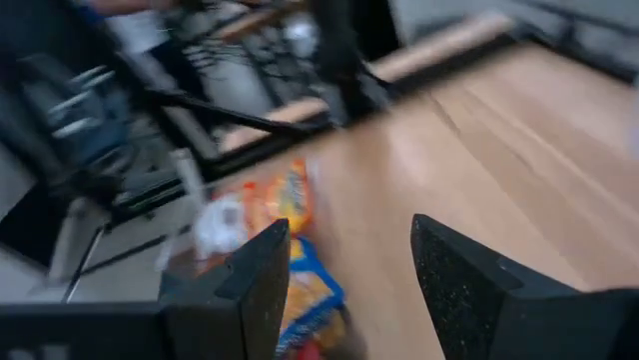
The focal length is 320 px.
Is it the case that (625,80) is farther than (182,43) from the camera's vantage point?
No

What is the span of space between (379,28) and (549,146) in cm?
229.0

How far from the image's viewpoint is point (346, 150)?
627 millimetres

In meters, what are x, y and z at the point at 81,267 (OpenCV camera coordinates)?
(-1.639, 0.613, 2.224)

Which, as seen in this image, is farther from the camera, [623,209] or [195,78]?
[195,78]

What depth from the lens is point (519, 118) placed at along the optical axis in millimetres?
509

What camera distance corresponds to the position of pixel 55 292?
2118 mm

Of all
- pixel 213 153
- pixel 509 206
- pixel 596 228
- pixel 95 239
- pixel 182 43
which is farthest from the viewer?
pixel 95 239

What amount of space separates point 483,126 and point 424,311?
32.4cm

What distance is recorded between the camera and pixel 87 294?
1.971 meters

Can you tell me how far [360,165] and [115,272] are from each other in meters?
2.075

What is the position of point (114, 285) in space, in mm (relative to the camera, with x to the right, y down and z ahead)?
(-1225, 640, 1933)

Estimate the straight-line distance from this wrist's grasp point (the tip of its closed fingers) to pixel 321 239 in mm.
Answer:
397

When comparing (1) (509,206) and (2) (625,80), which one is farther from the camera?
(2) (625,80)

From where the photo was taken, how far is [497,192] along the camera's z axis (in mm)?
435

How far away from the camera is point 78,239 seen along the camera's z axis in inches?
99.56

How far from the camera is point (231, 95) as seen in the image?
7.148ft

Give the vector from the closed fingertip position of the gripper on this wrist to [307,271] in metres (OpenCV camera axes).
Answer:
(-0.021, 0.075, 0.218)

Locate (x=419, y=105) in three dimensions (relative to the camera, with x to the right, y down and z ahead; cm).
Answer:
(20.1, -14.4, 63.4)

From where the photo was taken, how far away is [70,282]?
2134 millimetres

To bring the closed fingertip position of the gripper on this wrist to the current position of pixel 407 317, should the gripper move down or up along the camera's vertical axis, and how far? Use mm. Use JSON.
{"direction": "down", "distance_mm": 140}

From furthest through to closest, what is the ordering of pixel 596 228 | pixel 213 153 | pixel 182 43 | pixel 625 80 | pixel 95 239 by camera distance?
1. pixel 95 239
2. pixel 182 43
3. pixel 213 153
4. pixel 625 80
5. pixel 596 228

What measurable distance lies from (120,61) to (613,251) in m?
0.734

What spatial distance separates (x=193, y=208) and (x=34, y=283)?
94.75 inches

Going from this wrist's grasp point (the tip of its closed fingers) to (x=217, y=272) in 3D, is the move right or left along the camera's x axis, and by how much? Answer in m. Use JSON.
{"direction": "left", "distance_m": 0.032}

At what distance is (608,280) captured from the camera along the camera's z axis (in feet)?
1.044

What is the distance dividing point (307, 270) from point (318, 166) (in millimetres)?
322
